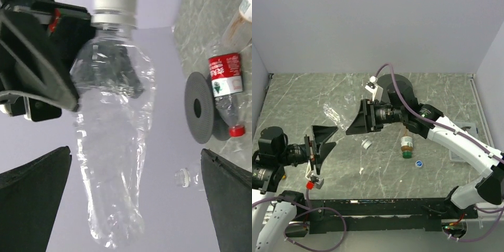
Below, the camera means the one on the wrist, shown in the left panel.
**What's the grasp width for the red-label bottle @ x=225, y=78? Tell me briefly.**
My estimate is 0.065 m.

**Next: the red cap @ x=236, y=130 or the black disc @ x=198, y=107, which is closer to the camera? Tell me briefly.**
The red cap is closest.

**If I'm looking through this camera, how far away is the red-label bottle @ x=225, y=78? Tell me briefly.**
Its depth is about 0.497 m.

